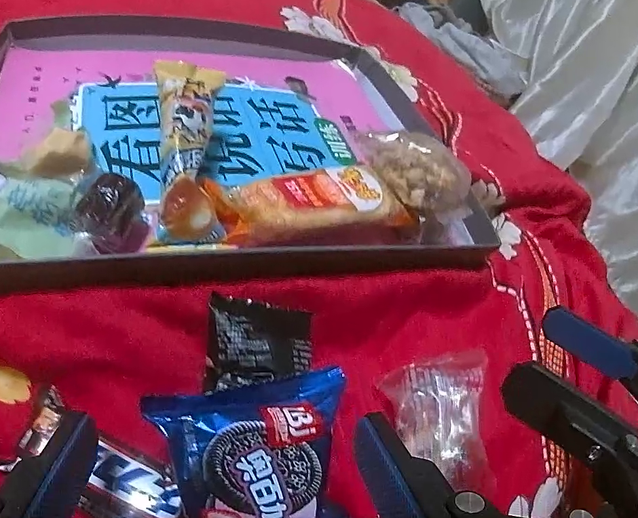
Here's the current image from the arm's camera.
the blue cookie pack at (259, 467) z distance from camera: 122 millimetres
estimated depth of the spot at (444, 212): 222 millimetres
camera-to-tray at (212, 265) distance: 161 millimetres
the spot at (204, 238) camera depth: 180 millimetres
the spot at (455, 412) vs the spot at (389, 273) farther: the spot at (389, 273)
